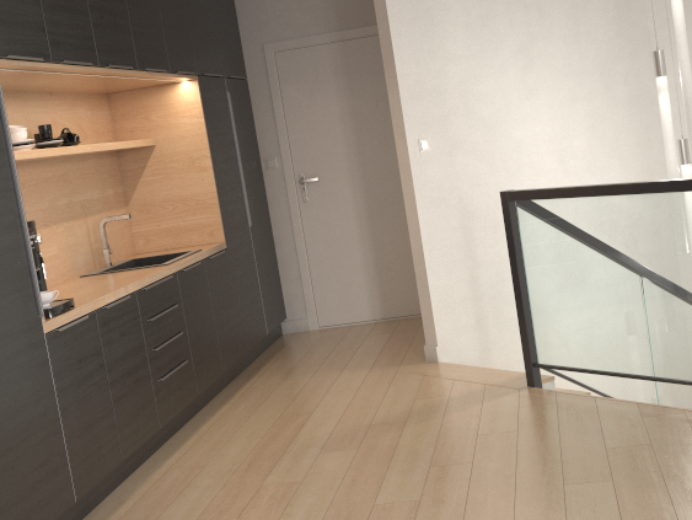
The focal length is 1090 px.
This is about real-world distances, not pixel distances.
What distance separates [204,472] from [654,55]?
3.20m

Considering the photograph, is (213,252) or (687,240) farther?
(213,252)

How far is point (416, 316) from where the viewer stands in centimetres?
800

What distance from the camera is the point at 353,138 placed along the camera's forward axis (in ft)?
25.9

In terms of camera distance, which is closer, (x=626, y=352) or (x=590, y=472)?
(x=590, y=472)

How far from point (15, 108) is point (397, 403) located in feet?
8.13

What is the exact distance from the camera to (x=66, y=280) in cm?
596

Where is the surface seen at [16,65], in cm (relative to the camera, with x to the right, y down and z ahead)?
(-133, -78, 443)

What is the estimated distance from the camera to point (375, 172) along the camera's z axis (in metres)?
7.91

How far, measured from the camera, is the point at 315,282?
8.10 metres

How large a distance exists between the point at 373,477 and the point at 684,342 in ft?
4.82

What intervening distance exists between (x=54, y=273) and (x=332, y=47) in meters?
2.93

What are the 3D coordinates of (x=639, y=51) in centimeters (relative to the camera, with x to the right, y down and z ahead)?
(202, -144, 739)

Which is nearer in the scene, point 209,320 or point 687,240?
point 687,240

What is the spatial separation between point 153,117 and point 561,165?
261cm

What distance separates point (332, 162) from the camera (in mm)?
7948

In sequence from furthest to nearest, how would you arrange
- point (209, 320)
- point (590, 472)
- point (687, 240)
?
1. point (209, 320)
2. point (687, 240)
3. point (590, 472)

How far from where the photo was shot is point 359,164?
312 inches

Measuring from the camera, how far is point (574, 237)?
5.09 m

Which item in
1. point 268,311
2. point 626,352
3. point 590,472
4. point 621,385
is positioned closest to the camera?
point 590,472

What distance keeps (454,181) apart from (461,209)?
177 mm

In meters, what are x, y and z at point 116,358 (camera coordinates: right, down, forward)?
(-1.04, 0.45, 5.00)

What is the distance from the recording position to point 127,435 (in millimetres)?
5013
